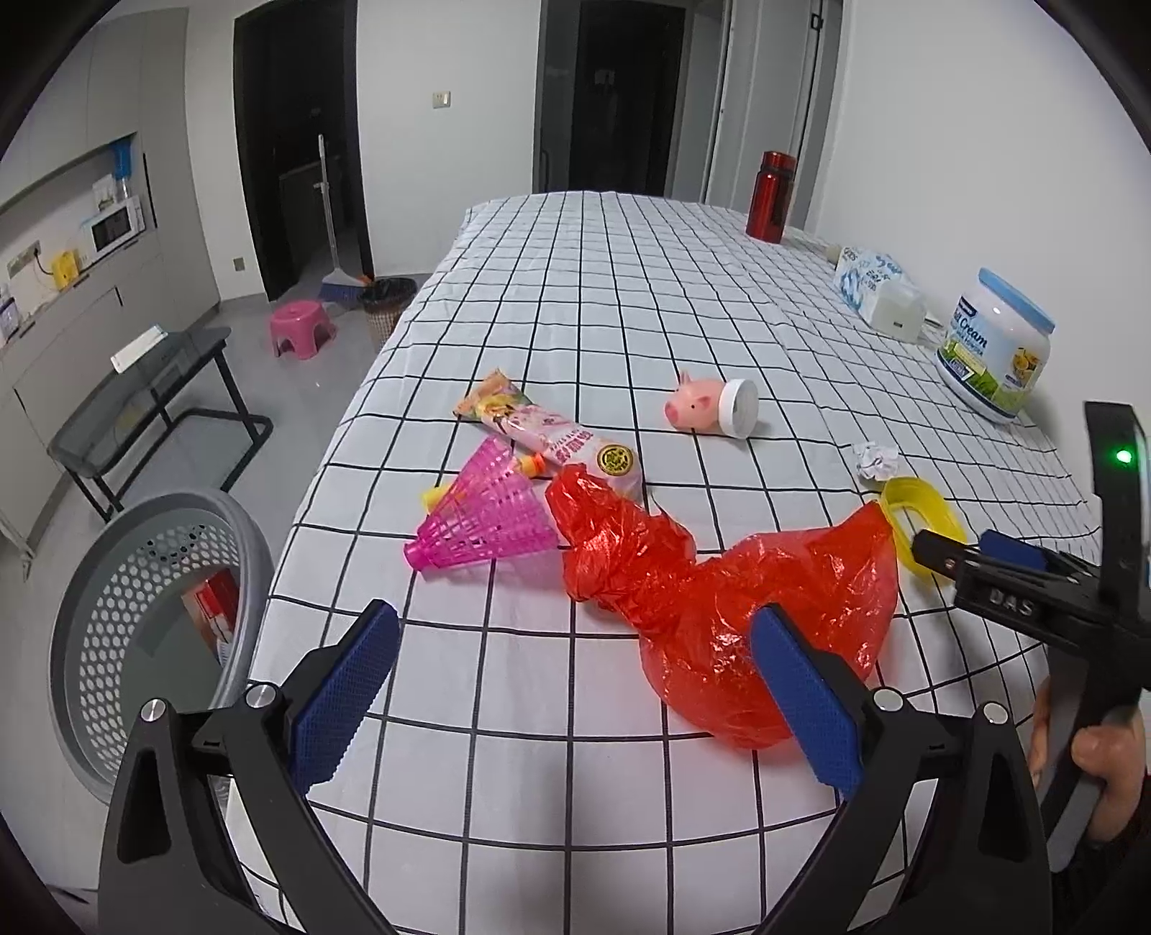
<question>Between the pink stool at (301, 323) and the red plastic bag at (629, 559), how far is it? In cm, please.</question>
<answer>Straight line: 199.3 centimeters.</answer>
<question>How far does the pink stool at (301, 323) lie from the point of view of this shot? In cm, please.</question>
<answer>Looks like 156.5 centimeters.</answer>
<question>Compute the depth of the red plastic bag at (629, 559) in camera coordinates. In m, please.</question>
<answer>About 0.164 meters.</answer>
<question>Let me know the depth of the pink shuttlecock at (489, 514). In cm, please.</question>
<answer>Somewhere near 19.0 centimeters.</answer>
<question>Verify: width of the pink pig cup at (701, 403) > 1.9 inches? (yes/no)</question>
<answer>No</answer>
